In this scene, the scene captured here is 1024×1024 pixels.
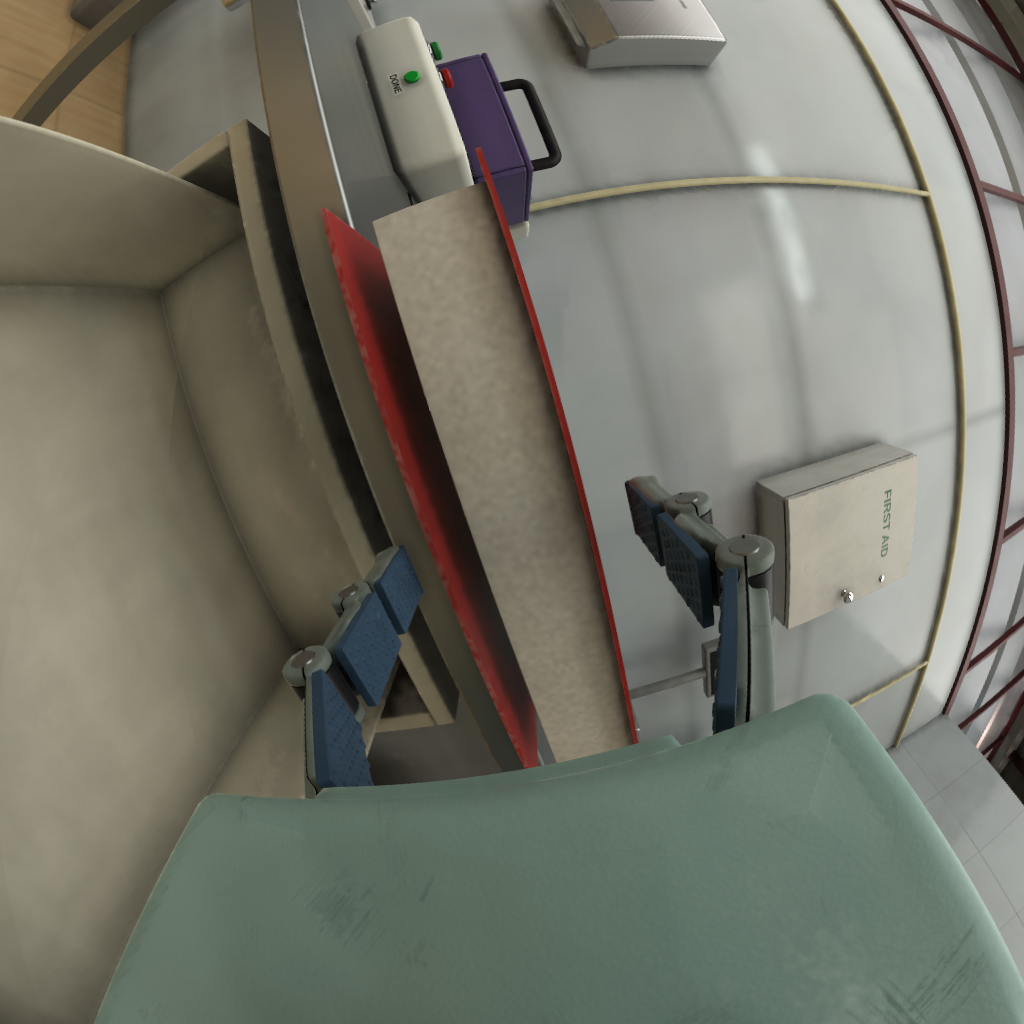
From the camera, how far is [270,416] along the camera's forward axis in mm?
353

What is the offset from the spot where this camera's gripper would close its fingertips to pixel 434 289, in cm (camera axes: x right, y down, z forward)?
(-3.2, -10.0, -2.1)

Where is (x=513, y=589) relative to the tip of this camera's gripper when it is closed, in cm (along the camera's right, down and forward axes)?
(-0.2, 1.7, 2.0)

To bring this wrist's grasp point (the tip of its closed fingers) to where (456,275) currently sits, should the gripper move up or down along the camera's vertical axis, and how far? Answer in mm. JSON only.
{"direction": "up", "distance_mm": 105}

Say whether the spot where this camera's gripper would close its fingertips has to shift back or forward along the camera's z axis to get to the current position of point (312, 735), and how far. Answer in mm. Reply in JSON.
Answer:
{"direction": "back", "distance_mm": 87}

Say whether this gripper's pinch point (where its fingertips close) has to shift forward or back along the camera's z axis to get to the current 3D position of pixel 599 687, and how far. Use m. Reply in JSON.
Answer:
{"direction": "forward", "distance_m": 0.037}

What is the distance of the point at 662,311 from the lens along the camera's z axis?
838mm

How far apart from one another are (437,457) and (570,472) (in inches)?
3.18

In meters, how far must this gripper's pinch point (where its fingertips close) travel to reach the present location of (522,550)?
0.013

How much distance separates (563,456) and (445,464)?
0.088 metres

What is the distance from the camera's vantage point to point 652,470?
3.137 feet

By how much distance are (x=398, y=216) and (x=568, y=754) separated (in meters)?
0.279

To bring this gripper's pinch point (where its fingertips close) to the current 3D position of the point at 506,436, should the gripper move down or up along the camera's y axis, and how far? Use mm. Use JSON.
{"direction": "up", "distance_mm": 46}

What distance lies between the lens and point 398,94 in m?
0.271

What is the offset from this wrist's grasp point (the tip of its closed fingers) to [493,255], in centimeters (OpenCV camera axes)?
(-1.0, -11.2, -2.6)

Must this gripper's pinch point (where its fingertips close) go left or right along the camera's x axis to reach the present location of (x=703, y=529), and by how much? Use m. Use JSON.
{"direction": "right", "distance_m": 0.053}

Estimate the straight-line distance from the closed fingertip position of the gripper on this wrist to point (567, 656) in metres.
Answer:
0.065

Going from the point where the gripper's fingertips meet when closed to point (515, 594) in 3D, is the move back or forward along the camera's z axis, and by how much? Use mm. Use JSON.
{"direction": "forward", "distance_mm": 21}

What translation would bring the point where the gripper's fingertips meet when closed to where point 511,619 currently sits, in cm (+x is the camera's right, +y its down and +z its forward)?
(-0.3, 3.2, 2.5)

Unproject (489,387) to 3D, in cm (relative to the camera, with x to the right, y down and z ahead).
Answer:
(-0.8, -4.7, 16.1)
